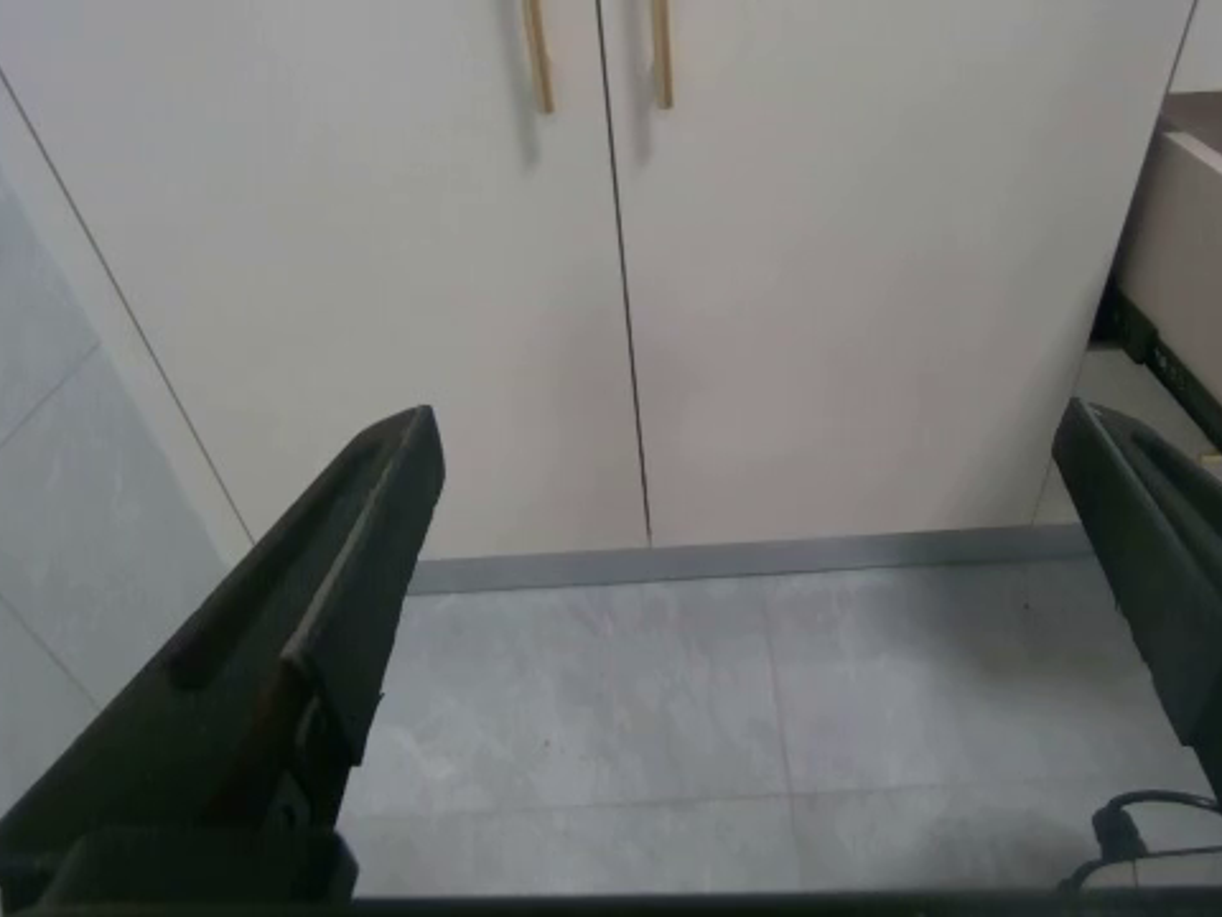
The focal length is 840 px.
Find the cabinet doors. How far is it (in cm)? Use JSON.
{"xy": [849, 255], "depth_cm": 69.8}
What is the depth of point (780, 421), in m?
0.817
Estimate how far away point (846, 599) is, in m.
1.007
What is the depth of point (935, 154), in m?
0.642
